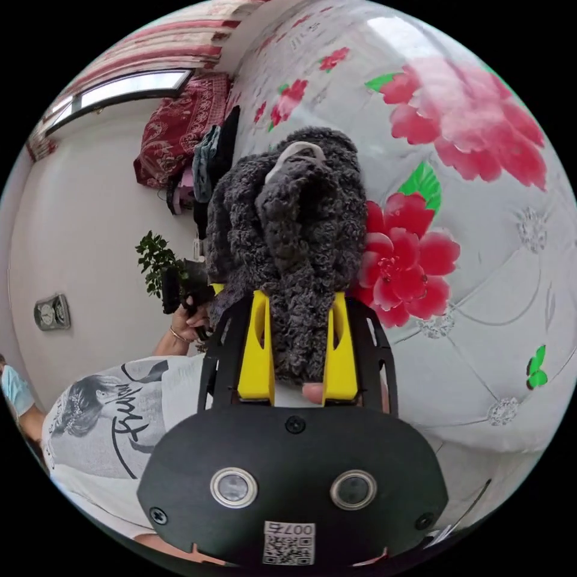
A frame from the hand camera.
the plant @ (158, 258) or point (144, 327) nearer camera: plant @ (158, 258)
